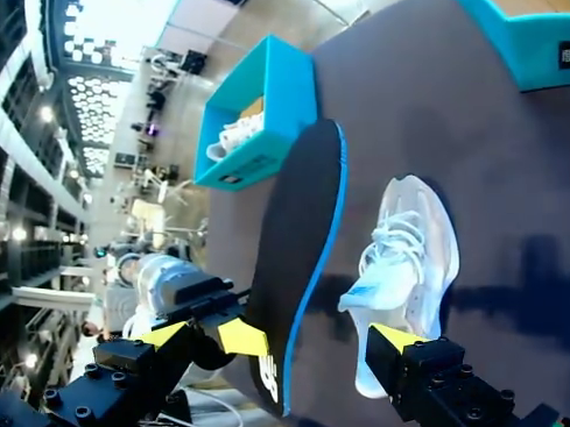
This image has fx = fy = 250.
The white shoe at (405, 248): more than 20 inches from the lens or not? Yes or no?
no
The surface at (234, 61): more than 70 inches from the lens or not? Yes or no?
yes
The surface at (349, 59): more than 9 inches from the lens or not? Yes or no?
yes
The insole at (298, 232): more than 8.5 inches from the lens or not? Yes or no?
no
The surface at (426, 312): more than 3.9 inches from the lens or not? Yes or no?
yes
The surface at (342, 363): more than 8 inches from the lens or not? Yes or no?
yes
